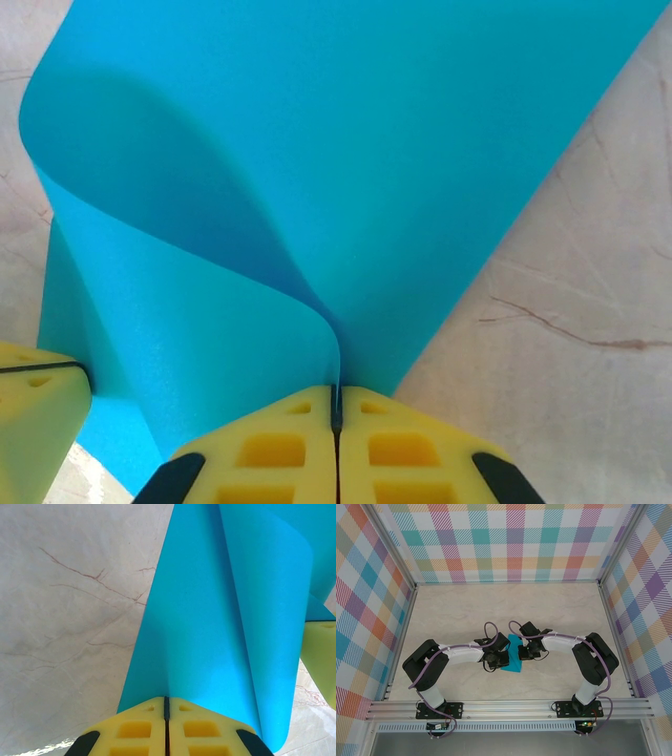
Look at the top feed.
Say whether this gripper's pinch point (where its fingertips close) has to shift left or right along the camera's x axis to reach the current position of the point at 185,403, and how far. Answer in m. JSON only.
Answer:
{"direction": "left", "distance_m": 0.040}

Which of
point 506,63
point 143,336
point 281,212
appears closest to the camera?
point 506,63

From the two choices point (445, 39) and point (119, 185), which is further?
point (119, 185)

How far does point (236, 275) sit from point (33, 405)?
0.196ft

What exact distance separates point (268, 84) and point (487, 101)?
3.9 centimetres

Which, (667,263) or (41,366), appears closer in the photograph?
(667,263)

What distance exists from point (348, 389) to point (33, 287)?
0.100 m

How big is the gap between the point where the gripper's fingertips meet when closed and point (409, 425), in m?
0.025

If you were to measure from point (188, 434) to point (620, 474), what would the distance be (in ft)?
0.331

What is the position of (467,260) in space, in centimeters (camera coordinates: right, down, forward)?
(2.5, 0.1, 7.4)

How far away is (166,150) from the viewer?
8.9cm

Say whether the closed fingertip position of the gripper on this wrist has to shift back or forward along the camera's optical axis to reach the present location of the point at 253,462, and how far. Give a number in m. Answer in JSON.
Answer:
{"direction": "back", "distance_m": 0.022}

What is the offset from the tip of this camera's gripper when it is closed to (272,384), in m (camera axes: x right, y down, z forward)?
(-0.015, -0.004, 0.004)

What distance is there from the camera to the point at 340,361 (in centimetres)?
8.9

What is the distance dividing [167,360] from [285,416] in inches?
1.84

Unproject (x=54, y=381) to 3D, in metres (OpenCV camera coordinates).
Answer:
(-0.074, 0.034, 0.109)

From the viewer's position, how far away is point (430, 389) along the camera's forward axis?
0.085 m

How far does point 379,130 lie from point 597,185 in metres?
0.036

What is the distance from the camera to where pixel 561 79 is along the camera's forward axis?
0.198 ft

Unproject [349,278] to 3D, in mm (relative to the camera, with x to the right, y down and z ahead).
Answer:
(4, 5, 82)

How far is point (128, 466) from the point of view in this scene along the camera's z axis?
132 millimetres

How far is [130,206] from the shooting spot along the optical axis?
97 millimetres

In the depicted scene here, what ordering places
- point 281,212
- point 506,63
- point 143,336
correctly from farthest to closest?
point 143,336, point 281,212, point 506,63

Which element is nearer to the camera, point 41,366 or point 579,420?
point 579,420

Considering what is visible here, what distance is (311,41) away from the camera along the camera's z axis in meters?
0.071

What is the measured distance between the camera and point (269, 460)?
0.236ft

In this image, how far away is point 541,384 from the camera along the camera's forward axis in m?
0.076
